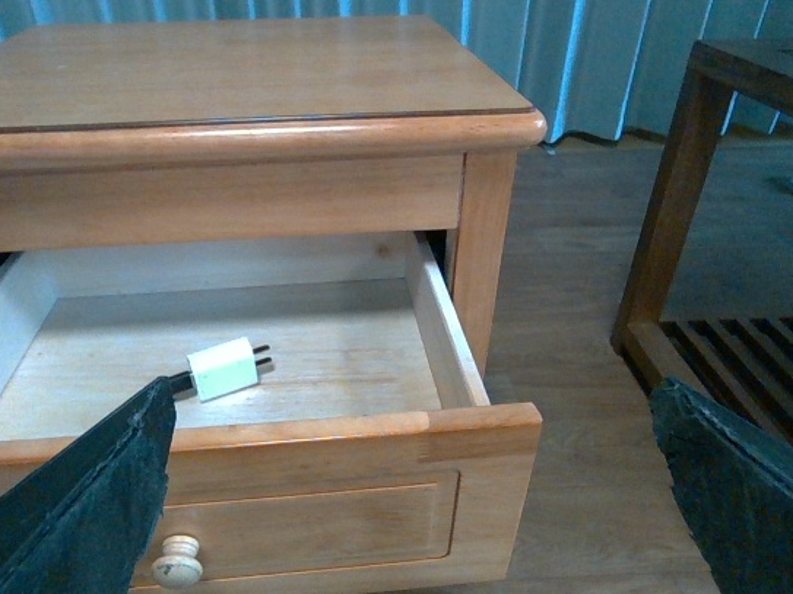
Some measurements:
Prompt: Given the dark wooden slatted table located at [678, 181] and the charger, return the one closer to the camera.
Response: the charger

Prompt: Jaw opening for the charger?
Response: 0.039 m

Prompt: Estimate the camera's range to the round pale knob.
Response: 0.288 m

